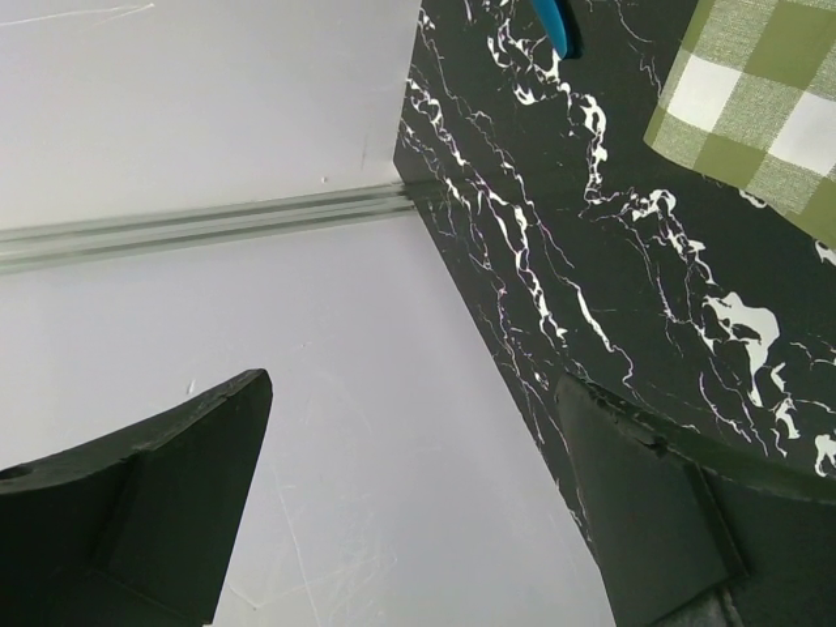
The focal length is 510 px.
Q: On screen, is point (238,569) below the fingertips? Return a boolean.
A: true
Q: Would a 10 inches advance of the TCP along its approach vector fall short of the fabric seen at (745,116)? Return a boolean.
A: false
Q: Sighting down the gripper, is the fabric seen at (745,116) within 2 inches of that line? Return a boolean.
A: false
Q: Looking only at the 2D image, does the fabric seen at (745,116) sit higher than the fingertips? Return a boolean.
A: true
